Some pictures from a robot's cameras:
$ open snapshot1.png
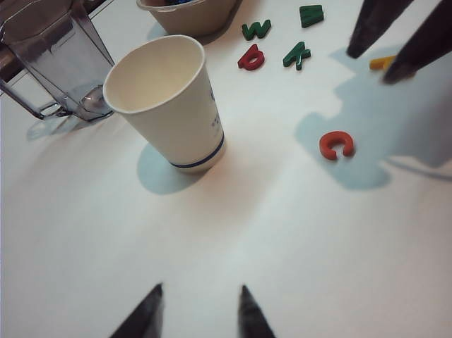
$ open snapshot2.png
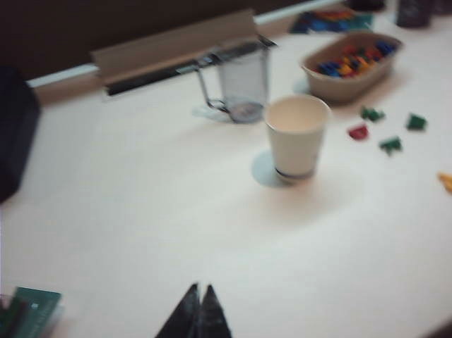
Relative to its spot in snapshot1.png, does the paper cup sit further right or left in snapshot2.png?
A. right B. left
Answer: A.
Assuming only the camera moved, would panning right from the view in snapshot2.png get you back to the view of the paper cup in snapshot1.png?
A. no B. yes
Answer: B.
